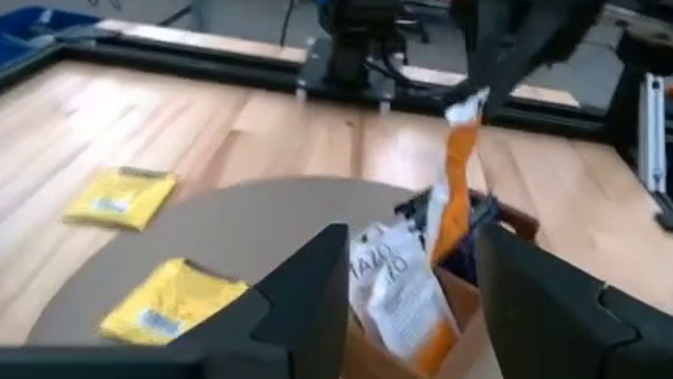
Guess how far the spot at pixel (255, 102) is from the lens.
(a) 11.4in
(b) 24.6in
b
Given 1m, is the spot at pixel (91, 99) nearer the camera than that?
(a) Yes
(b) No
a
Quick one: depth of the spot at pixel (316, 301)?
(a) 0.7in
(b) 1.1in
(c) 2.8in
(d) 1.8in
c
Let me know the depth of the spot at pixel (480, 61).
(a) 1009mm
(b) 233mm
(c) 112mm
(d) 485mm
b
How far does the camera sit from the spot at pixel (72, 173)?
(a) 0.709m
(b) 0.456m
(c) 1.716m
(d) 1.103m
b
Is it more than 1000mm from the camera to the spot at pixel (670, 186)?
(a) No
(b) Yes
a
